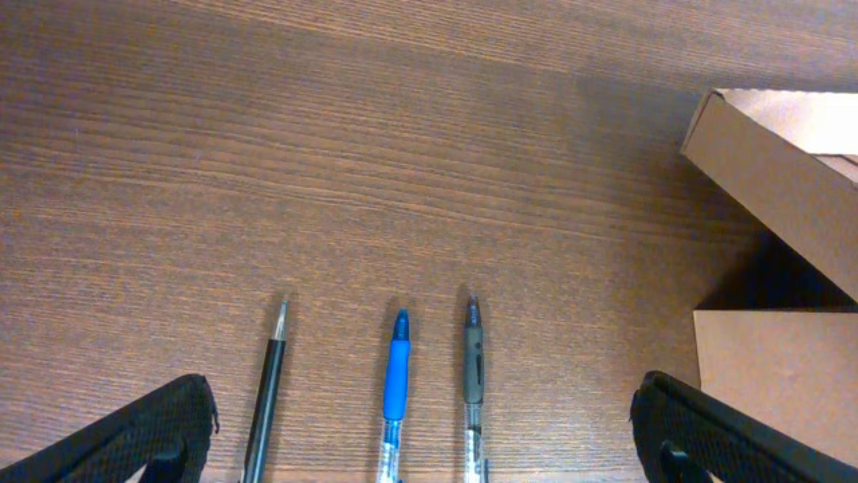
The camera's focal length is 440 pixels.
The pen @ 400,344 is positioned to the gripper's left.
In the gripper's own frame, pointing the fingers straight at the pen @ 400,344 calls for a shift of 1.6 centimeters to the left and 7.8 centimeters down.
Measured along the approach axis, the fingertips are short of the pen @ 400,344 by 11.4 centimeters.
